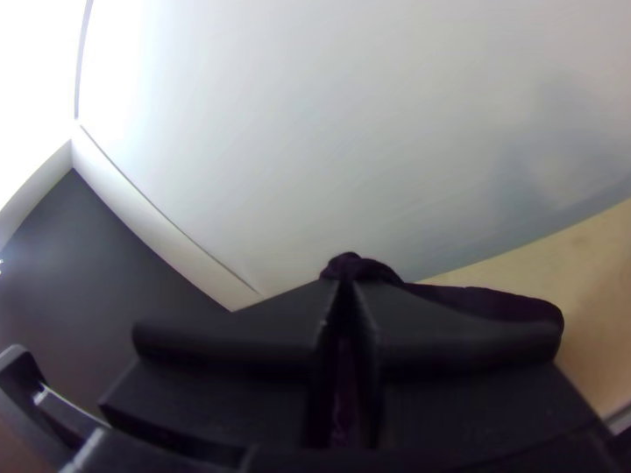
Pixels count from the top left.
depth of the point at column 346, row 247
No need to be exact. approximately 864 millimetres
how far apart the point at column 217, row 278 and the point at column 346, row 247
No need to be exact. approximately 876 millimetres
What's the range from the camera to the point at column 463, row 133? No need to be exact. approximately 484 millimetres
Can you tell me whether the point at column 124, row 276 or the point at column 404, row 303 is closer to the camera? the point at column 404, row 303
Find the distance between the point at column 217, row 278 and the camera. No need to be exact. approximately 1482 millimetres
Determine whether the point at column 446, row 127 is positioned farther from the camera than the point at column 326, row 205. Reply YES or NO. NO
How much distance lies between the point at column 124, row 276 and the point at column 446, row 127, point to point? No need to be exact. approximately 1762 millimetres
